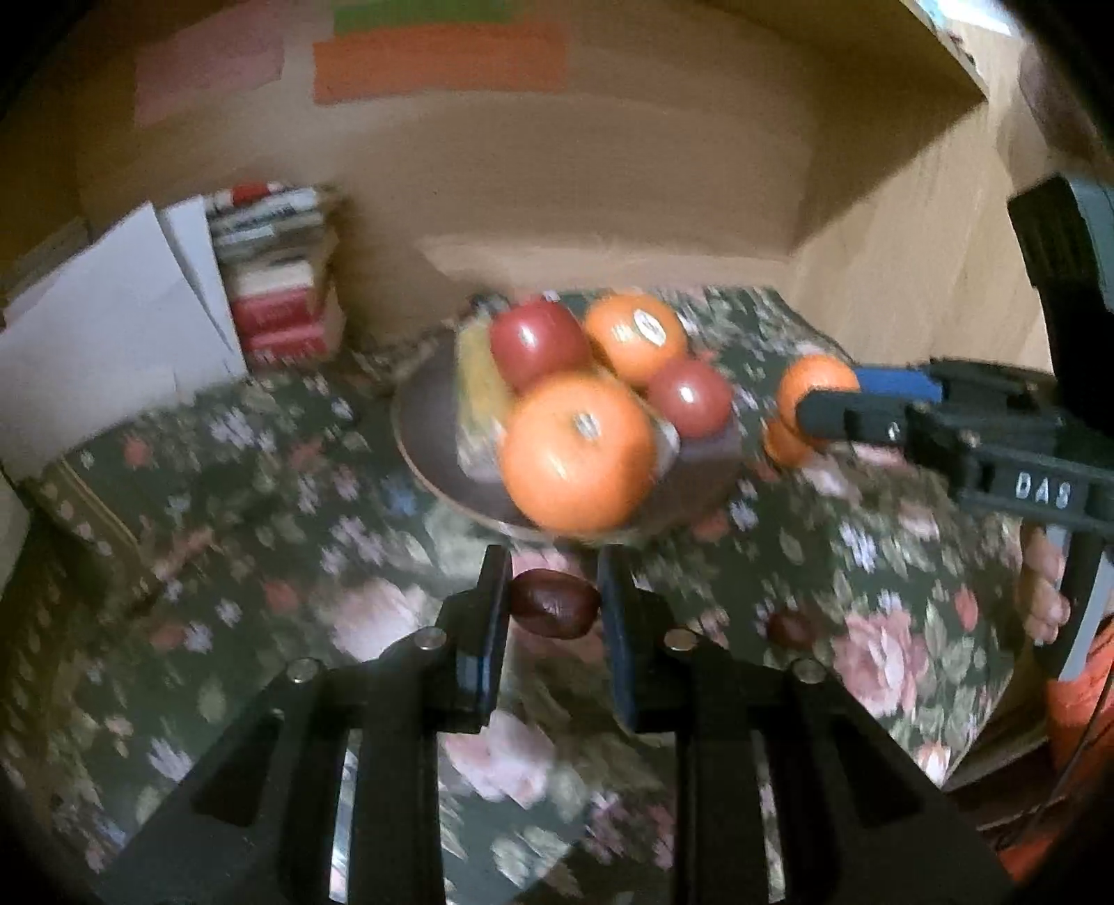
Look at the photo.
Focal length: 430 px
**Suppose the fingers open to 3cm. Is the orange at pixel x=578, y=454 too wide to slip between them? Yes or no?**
Yes.

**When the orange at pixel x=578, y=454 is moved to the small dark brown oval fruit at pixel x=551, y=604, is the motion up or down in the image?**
down

